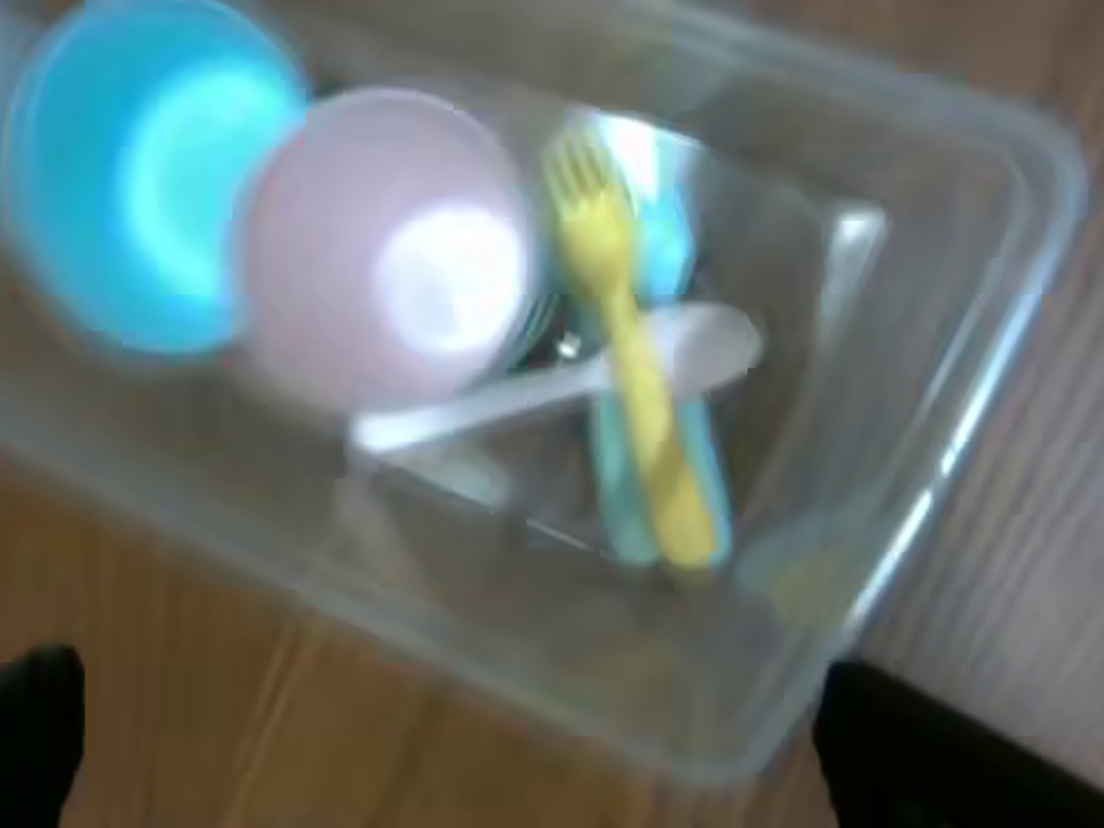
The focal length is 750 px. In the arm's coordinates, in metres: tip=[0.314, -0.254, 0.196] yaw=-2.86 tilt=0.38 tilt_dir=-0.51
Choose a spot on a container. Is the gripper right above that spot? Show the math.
Container: at (934, 346)
Going straight down, the gripper lands at: (599, 409)
Error right in the image: about 0.113 m
Error up in the image: about 0.029 m
Image right, in the arm's axes = (cos(yaw), sin(yaw)) = (cos(-2.86), sin(-2.86)) = (-0.961, -0.278)
Image up, in the arm's axes = (-sin(yaw), cos(yaw)) = (0.278, -0.961)
Move = error right * image right + error up * image up = 0.113 * (-0.961, -0.278) + 0.029 * (0.278, -0.961) = (-0.101, -0.059) m
Target = tip + move = (0.314, -0.254) + (-0.101, -0.059) = (0.213, -0.313) m
Distance to move = sqrt((-0.101)^2 + (-0.059)^2) = 0.117 m
Lined up (within 0.02 m)? 0.117 >= 0.02, so no
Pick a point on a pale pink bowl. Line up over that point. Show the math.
Pale pink bowl: at (396, 254)
Going straight down, the gripper lands at: (599, 409)
Error right in the image: about -0.035 m
Error up in the image: about 0.055 m
Image right, in the arm's axes = (cos(yaw), sin(yaw)) = (cos(-2.86), sin(-2.86)) = (-0.961, -0.278)
Image up, in the arm's axes = (-sin(yaw), cos(yaw)) = (0.278, -0.961)
Move = error right * image right + error up * image up = -0.035 * (-0.961, -0.278) + 0.055 * (0.278, -0.961) = (0.049, -0.043) m
Target = tip + move = (0.314, -0.254) + (0.049, -0.043) = (0.363, -0.297) m
Distance to move = sqrt(0.049^2 + (-0.043)^2) = 0.065 m
Already lined up (within 0.02 m)? 0.065 >= 0.02, so no
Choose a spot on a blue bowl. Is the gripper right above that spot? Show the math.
Blue bowl: at (143, 171)
Going straight down, the gripper lands at: (599, 409)
Error right in the image: about -0.184 m
Error up in the image: about 0.091 m
Image right, in the arm's axes = (cos(yaw), sin(yaw)) = (cos(-2.86), sin(-2.86)) = (-0.961, -0.278)
Image up, in the arm's axes = (-sin(yaw), cos(yaw)) = (0.278, -0.961)
Move = error right * image right + error up * image up = -0.184 * (-0.961, -0.278) + 0.091 * (0.278, -0.961) = (0.202, -0.036) m
Target = tip + move = (0.314, -0.254) + (0.202, -0.036) = (0.516, -0.290) m
Distance to move = sqrt(0.202^2 + (-0.036)^2) = 0.205 m
Lined up (within 0.02 m)? 0.205 >= 0.02, so no
